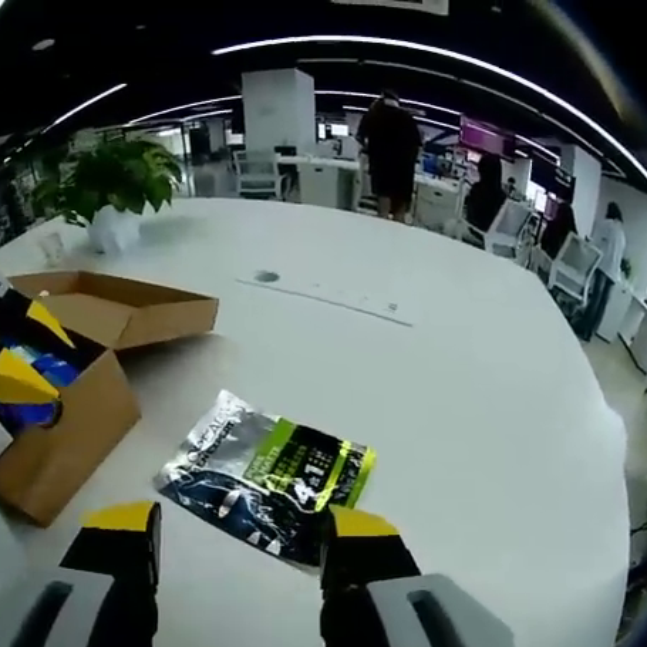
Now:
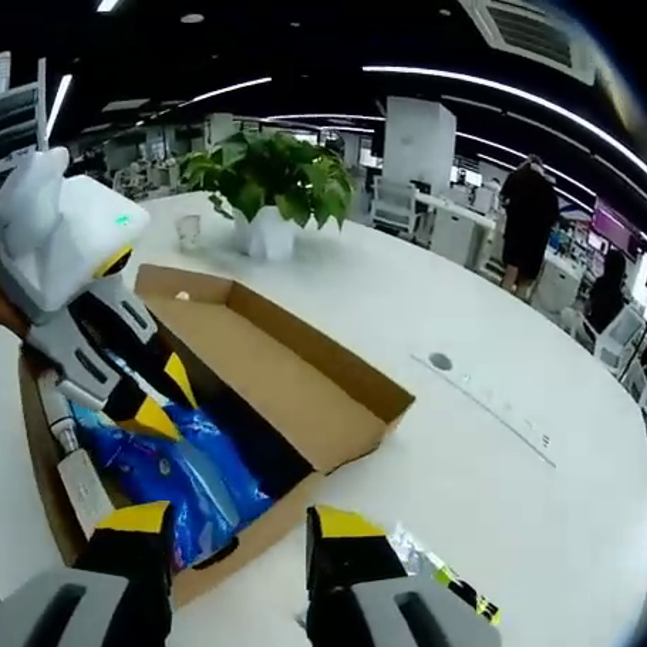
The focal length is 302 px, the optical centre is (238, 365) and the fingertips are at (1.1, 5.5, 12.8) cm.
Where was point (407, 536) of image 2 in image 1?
[235, 401]
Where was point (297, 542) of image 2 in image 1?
[141, 430]
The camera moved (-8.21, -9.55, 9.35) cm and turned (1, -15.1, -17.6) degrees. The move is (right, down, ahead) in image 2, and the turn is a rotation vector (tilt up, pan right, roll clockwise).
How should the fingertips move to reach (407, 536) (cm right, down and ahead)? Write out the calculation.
In image 1: (235, 401)
Lens distortion: too large to triangulate
Depth by eye ≈ 19.9 cm
Right of the camera ≈ 14.5 cm
Down from the camera ≈ 14.7 cm
From the fingertips = (right, down, depth) − fingertips = (14.5, 14.7, 19.9) − (1.1, 5.5, 12.8) = (13.4, 9.2, 7.1) cm
Is that point where the fingertips would close? no
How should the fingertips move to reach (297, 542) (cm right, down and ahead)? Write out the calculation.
In image 1: (141, 430)
Lens distortion: too large to triangulate
Depth by eye ≈ 20.9 cm
Right of the camera ≈ 4.7 cm
Down from the camera ≈ 14.2 cm
From the fingertips = (right, down, depth) − fingertips = (4.7, 14.2, 20.9) − (1.1, 5.5, 12.8) = (3.6, 8.7, 8.1) cm
Is that point where the fingertips would close? no
